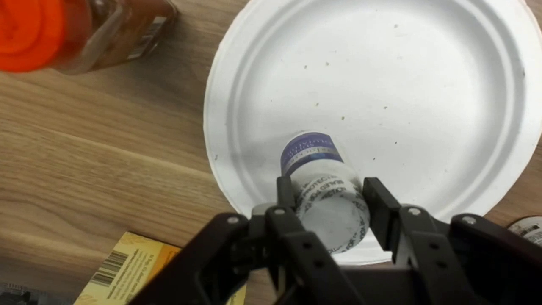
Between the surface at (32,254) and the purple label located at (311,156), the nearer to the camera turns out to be the purple label located at (311,156).
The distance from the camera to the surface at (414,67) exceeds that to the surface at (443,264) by 118 mm.
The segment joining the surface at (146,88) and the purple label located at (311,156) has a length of 127 mm.
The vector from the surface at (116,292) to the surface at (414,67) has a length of 253 mm.
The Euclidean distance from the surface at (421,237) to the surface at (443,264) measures 14 mm.
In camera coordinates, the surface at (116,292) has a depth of 213 mm.
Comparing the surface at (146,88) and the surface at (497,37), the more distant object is the surface at (146,88).
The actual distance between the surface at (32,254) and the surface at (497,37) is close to 396 mm.
